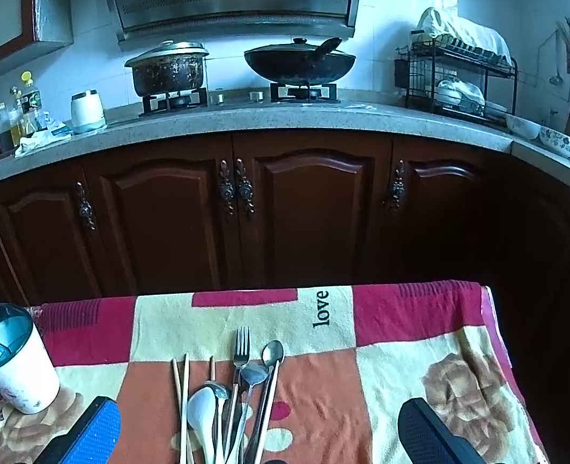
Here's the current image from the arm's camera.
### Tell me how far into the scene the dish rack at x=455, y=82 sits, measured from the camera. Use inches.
About 41.5 in

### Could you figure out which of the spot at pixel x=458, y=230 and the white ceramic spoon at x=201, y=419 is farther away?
The spot at pixel x=458, y=230

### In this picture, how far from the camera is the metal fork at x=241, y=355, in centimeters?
About 43.8 cm

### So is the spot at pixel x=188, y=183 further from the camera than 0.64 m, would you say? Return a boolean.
True

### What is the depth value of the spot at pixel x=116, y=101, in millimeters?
About 1183 mm

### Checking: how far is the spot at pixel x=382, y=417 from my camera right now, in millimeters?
About 354 mm

